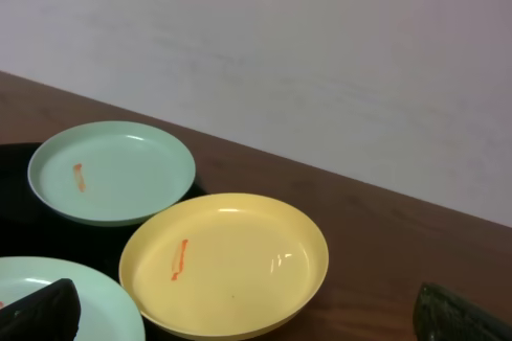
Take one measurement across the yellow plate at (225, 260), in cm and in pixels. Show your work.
Physical size ≈ 17.9 cm
Opposite edges: (119, 267), (327, 267)
Size in the image = 327 - 119 = 208 px
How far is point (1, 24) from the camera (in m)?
0.617
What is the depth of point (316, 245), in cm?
32.2
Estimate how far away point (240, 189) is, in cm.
48.3
